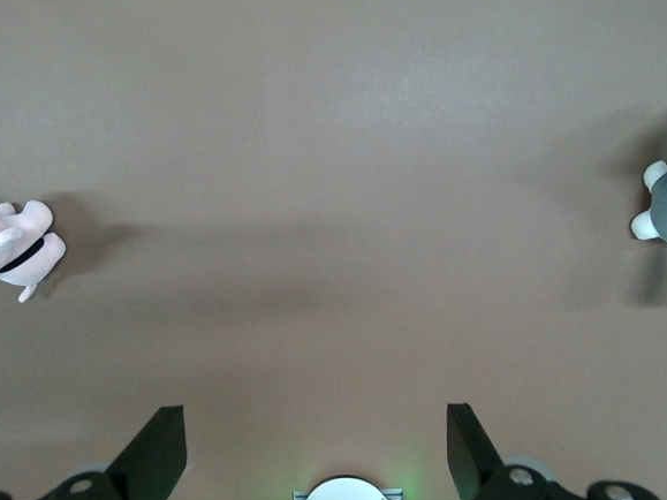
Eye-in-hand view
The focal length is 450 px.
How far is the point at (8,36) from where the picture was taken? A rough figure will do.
62 cm
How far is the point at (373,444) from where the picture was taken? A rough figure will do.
73 cm
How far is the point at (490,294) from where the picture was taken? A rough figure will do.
66 cm
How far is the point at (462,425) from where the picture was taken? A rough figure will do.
13 cm
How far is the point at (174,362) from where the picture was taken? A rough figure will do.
71 cm
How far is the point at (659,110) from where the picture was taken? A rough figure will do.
60 cm
